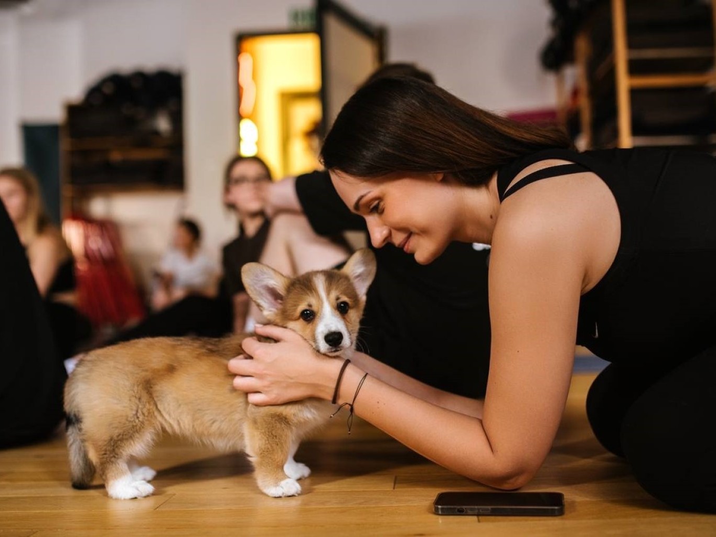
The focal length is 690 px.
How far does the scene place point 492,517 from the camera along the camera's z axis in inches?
52.5

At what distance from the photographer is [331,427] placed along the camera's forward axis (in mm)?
2387

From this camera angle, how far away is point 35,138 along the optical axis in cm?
819

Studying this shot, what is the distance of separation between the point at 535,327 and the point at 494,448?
0.27 m

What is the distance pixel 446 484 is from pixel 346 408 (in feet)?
2.12

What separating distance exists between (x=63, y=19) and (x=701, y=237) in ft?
27.9

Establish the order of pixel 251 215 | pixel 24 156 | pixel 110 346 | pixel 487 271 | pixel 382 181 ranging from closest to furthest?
pixel 382 181
pixel 110 346
pixel 487 271
pixel 251 215
pixel 24 156

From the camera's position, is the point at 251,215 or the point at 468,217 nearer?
the point at 468,217

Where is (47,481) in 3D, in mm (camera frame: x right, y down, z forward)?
(-792, 542, 1752)

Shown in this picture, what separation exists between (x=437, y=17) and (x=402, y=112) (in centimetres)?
574

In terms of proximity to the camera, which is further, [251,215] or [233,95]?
[233,95]

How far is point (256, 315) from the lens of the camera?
8.69ft

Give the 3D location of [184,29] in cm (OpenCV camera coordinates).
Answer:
(-196, -270, 776)

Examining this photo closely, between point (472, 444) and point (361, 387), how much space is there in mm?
265

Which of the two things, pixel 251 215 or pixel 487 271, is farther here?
pixel 251 215

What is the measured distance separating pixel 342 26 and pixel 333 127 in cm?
434

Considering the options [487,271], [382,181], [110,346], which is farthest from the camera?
[487,271]

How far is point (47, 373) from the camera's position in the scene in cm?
222

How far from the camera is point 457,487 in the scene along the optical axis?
61.5 inches

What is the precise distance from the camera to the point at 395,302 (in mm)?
2102

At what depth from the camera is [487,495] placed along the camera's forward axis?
141 centimetres

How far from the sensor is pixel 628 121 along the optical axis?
3.99m

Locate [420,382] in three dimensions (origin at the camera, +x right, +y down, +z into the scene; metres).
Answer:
(0.17, 0.31, 1.90)
